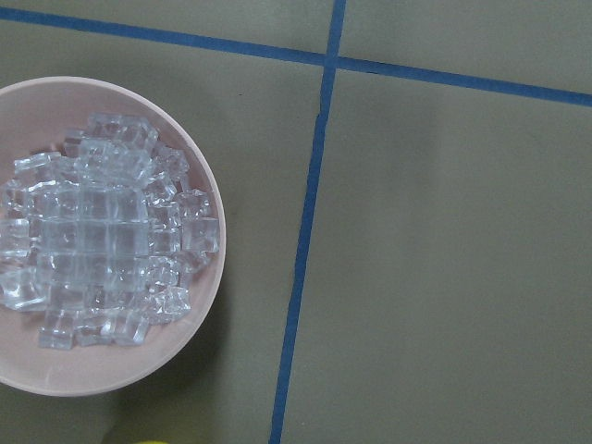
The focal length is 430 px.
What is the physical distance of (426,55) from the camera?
1.191 ft

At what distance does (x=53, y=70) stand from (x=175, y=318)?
234 millimetres

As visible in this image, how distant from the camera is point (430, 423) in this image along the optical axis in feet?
1.227

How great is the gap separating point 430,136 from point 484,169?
54mm

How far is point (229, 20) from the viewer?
360 millimetres

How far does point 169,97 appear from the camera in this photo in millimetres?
361

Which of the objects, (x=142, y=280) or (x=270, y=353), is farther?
(x=270, y=353)

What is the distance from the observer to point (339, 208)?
36.7 centimetres

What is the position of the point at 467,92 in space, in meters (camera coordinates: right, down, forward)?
(0.145, -0.110, 0.364)

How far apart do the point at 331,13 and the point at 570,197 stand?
0.258m

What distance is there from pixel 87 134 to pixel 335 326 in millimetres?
247

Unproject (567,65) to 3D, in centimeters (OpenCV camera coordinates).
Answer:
(23.1, -13.3, 36.4)

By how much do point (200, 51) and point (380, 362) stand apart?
308mm

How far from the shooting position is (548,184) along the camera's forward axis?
14.47 inches

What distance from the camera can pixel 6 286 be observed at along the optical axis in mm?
304

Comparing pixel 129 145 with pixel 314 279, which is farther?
pixel 314 279

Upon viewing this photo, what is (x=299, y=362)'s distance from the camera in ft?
1.216

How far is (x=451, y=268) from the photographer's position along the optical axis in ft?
1.212

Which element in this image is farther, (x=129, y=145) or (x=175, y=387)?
(x=175, y=387)

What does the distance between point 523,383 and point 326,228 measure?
22.0 centimetres

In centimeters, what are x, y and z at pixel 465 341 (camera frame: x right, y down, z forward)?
(14.7, 10.5, 37.2)
